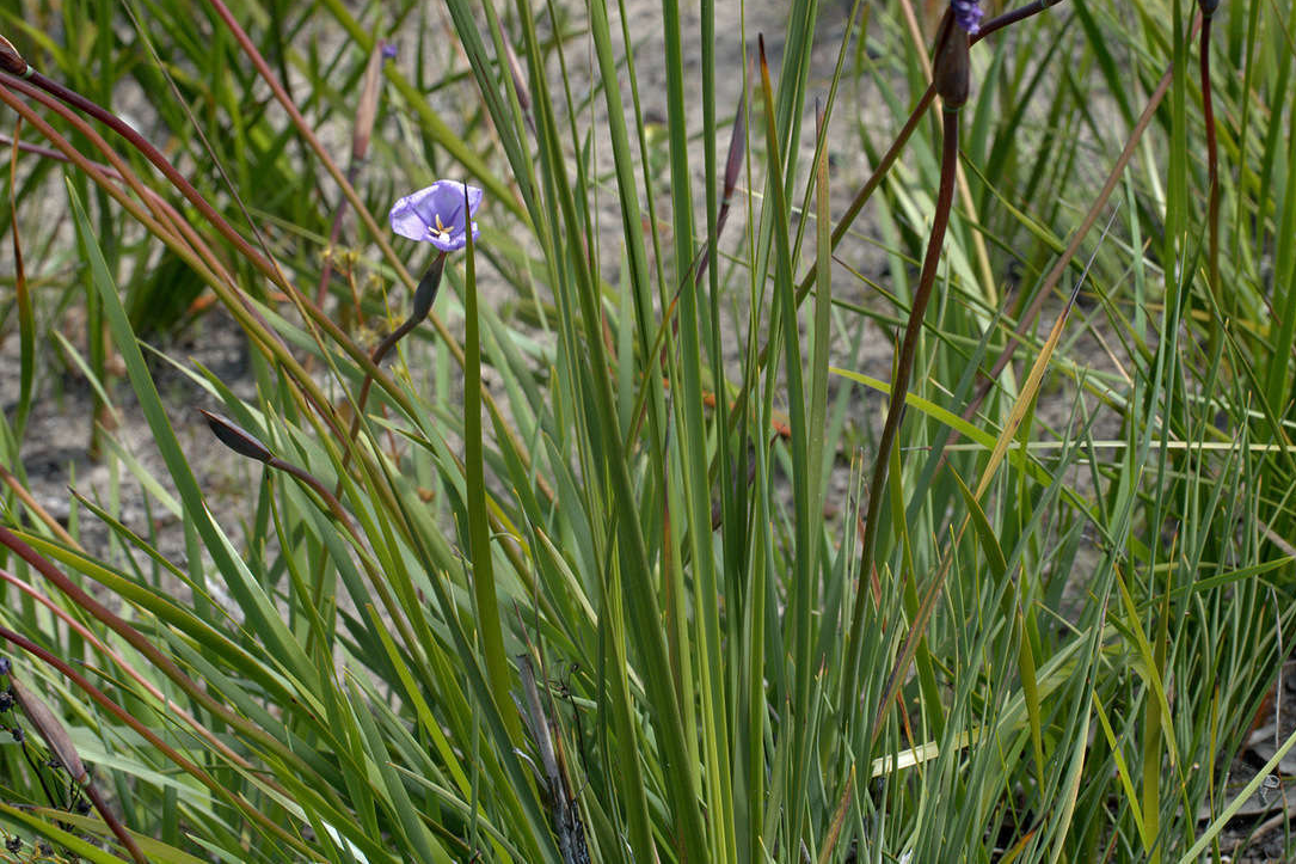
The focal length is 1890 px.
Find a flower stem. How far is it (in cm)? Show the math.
Pixel: (904, 380)
Endpoints: (845, 711), (959, 105)
Size in pixels = √((959 - 845)² + (711 - 105)²) = 617 px
Actual size ≈ 16.3 cm
Distance = focal length · actual size / size in pixels = 1890 · 16.3 / 617 = 49.9 cm
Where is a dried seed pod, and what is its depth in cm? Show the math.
Pixel: (50, 731)
Endpoints: (11, 678), (86, 782)
Size in pixels = √((86 - 11)² + (782 - 678)²) = 128 px
Actual size ≈ 3.6 cm
Distance = focal length · actual size / size in pixels = 1890 · 3.6 / 128 = 53.2 cm
